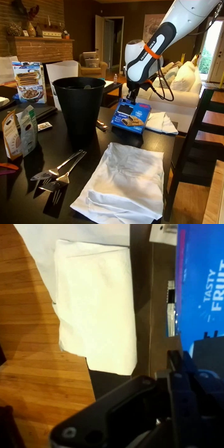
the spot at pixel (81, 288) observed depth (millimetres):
316
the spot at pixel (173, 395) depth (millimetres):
99
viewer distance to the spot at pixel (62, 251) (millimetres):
313
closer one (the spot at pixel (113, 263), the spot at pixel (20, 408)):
spot at pixel (113, 263)
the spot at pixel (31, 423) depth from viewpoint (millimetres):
2037
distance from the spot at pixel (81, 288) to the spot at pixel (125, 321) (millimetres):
74
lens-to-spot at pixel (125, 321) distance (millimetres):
303
